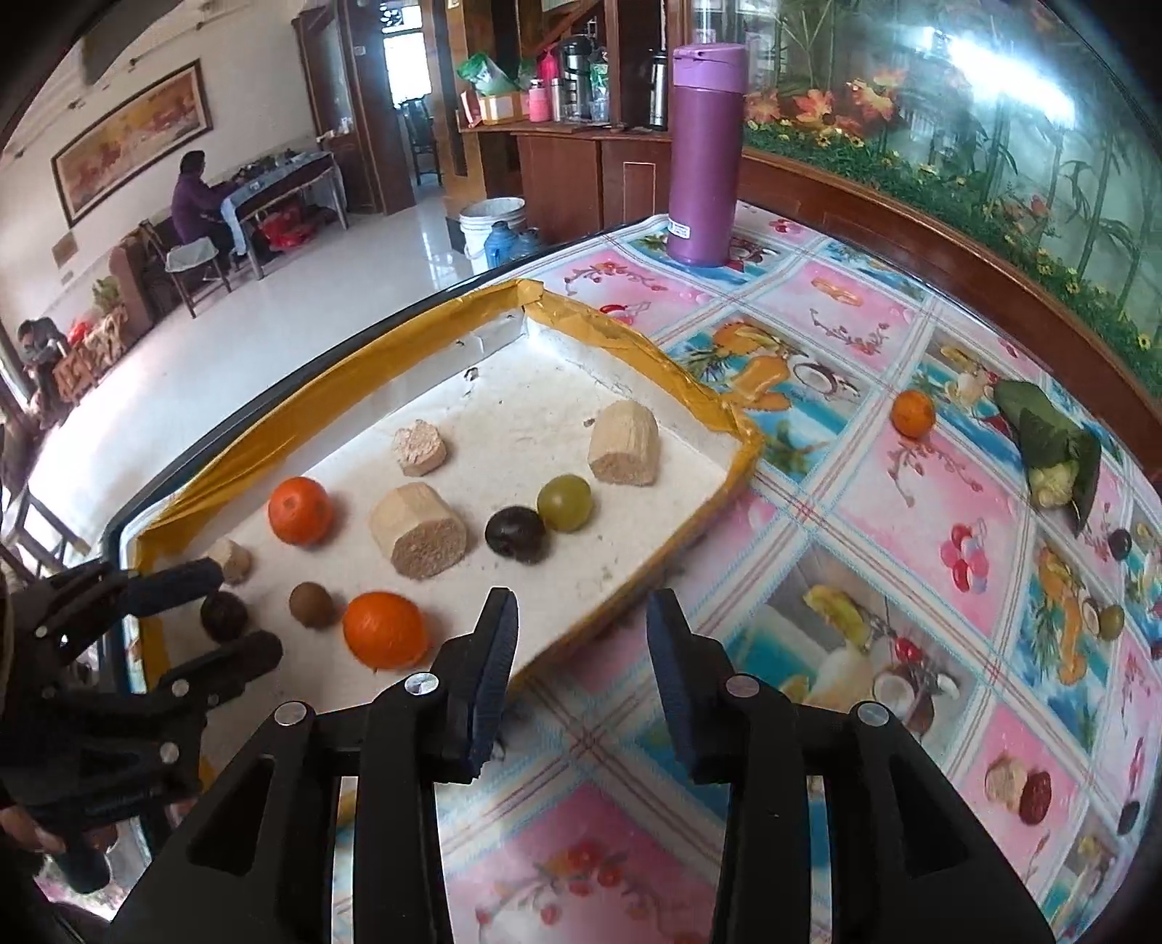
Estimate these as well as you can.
further back: the green grape seen at (566, 499) or the purple flask seen at (696, 175)	the purple flask
the green grape seen at (566, 499) span across	2.4 centimetres
